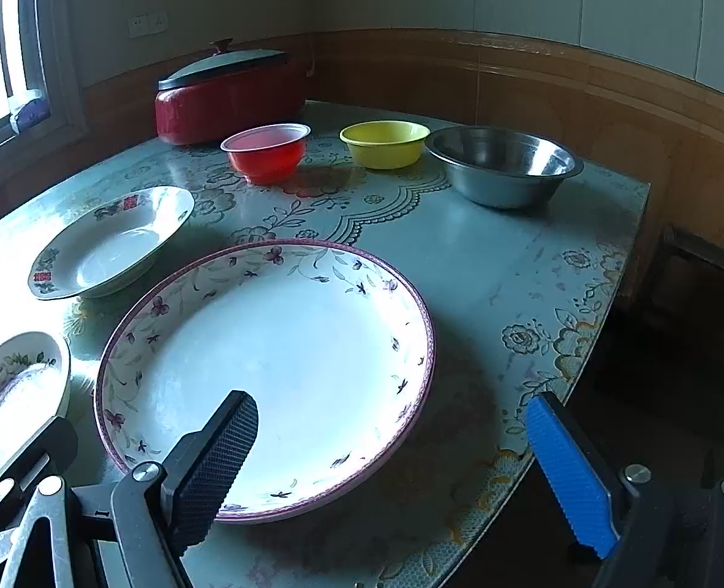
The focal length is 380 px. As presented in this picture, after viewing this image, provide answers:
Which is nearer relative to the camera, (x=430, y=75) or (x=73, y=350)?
(x=73, y=350)

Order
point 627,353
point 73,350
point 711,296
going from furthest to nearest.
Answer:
point 627,353, point 711,296, point 73,350

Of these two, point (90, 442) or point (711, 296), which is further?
point (711, 296)

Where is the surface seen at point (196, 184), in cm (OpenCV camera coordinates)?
(-23.0, -14.9, 47.1)

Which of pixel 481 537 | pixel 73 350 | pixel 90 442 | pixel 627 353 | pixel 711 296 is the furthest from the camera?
pixel 627 353

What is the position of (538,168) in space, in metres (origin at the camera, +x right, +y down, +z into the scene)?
(0.201, -0.145, 0.384)

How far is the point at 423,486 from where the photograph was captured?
163 millimetres

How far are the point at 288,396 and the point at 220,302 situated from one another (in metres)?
0.100

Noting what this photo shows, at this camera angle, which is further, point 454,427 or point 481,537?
point 454,427

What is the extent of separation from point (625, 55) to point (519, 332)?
109.1 centimetres

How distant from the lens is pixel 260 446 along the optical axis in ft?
0.576

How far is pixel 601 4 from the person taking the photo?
68.4cm

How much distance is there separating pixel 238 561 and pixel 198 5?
1.679 m

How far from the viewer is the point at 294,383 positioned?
0.206m

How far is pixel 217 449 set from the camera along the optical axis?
86mm

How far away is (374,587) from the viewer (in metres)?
0.125

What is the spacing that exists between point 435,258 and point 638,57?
105.3cm

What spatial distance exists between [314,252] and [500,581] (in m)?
0.802

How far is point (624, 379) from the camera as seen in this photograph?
1.045 meters

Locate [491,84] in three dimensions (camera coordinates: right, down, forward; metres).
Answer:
(0.434, -0.721, 1.095)

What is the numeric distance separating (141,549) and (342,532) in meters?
0.121

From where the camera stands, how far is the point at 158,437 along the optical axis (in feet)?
0.575

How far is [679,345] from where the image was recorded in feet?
3.316
